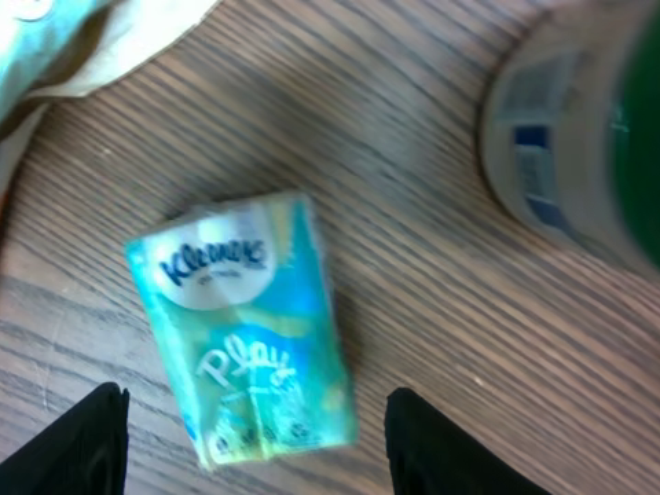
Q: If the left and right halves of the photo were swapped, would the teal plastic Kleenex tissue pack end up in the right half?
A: Yes.
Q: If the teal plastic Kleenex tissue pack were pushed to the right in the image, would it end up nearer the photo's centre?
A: Yes.
